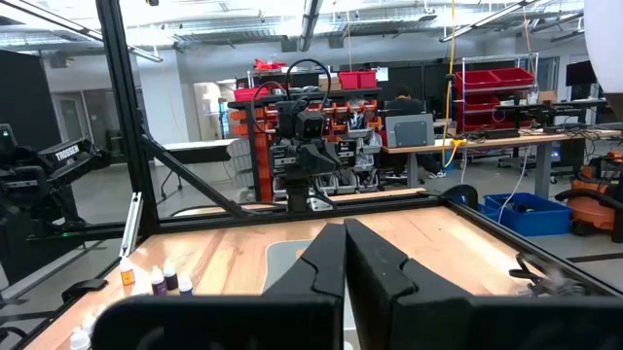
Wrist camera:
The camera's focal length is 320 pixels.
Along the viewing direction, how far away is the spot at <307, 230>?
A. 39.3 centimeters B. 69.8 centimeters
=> B
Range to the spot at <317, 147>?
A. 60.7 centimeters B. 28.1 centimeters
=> A
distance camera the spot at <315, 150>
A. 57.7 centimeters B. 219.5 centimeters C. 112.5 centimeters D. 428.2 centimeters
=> A
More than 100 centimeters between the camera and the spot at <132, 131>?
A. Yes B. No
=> B
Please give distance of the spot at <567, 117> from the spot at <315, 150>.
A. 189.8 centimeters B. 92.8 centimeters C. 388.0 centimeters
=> C
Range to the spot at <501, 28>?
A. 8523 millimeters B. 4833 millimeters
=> B
